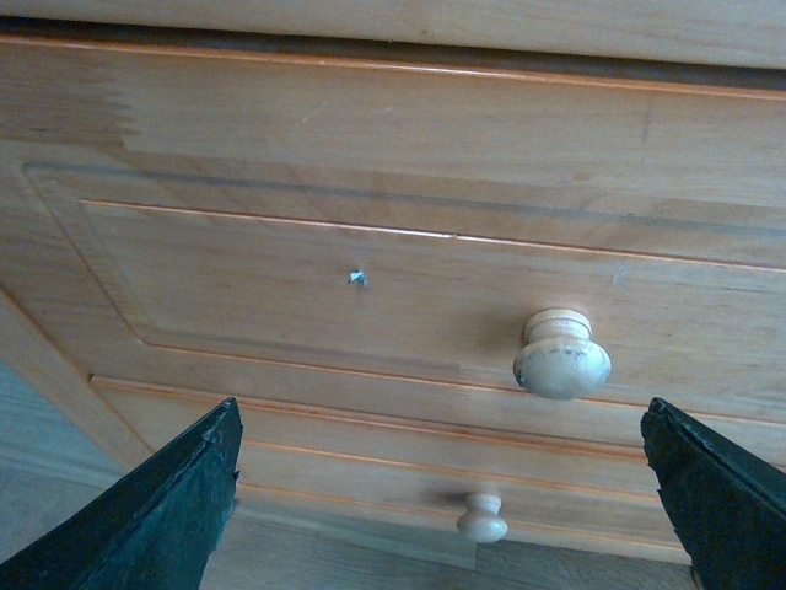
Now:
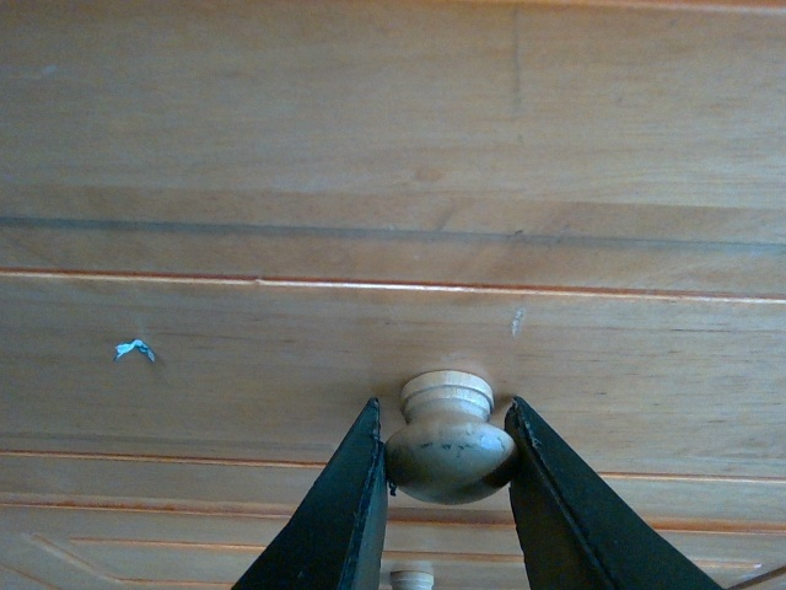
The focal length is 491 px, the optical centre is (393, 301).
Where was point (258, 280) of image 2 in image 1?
[454, 236]
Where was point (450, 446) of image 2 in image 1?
[570, 352]
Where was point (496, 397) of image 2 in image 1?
[593, 331]
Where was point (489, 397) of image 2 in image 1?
[589, 330]
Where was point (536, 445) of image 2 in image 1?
on the gripper
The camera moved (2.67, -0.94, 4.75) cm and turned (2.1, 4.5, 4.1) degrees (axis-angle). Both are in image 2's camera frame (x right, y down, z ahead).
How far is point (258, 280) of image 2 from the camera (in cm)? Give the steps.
Same point in image 1: (454, 236)
Lens distortion: small
With the camera's turn undone = (454, 236) rotated by (-2.1, -4.5, -4.1) degrees = (411, 252)
Disparity in x = 411 - 258 = 153 px
Pixels from centre = 411 - 393 = 18 px
Depth = (focal length * move right - pixels from centre * move ahead) / disparity = (491 * 2.67 - 18 * 4.75) / 153 = (1310.97 - 85.5) / 153 = 1225.47 / 153 = 8.0 cm
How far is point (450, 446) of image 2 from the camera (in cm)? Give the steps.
Same point in image 1: (570, 352)
Lens distortion: small
With the camera's turn undone = (570, 352) rotated by (-2.1, -4.5, -4.1) degrees = (532, 358)
Disparity in y = 358 - 446 = -88 px
Pixels from centre = 358 - 301 = 57 px
Depth = (focal length * move down - pixels from centre * move ahead) / disparity = (491 * (-0.94) - 57 * 4.75) / (-88) = (-461.54 - 270.75) / (-88) = -732.29 / (-88) = 8.3 cm
